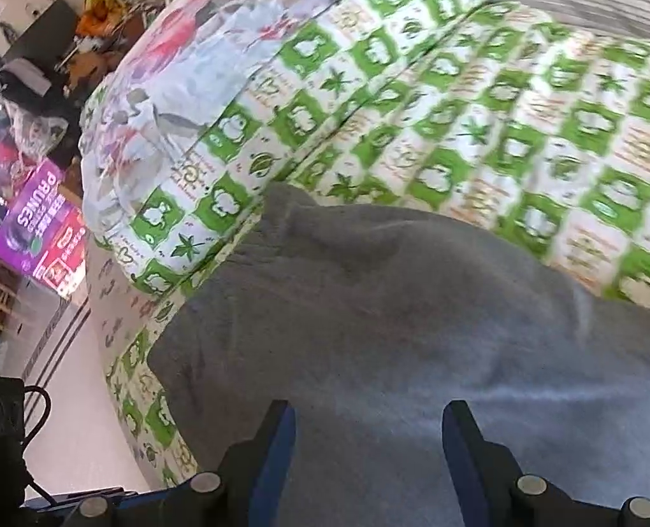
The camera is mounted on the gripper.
If you measured straight from the spot at (556, 478) to the spot at (543, 361) with a ruler, what would you get? (in millimeters) Roughly is fine. Reply in plain English.
Answer: A string stretched from the spot at (556, 478) to the spot at (543, 361) would measure 46mm.
From the camera, how far is the spot at (543, 361)? (in millimeters) Roughly is fine. Reply in plain English.
Answer: The distance between the lens and the spot at (543, 361) is 129mm.
If you measured straight from the spot at (543, 54) to the spot at (65, 457) with a ruler, what would you get? (in millimeters) Roughly is fine. Reply in plain English.
Answer: The spot at (65, 457) lies at a distance from the spot at (543, 54) of about 1785mm.
The spot at (429, 510) is how far from the spot at (411, 274)? (in millimeters) Roughly is fine. Reply in plain English.
Answer: The vector from the spot at (411, 274) to the spot at (429, 510) has a length of 104mm.
